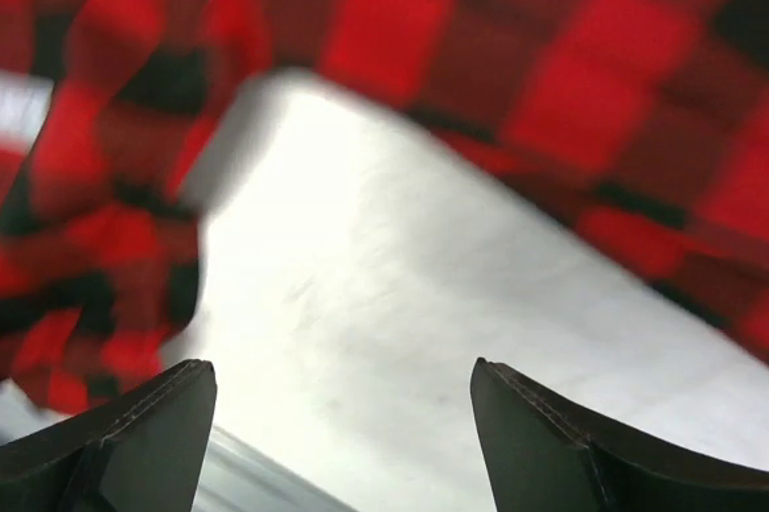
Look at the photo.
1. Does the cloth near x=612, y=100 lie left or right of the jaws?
right
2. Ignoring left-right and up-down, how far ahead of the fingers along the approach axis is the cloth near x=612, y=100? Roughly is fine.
approx. 0.09 m
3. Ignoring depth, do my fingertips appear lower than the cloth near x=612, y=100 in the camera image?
yes
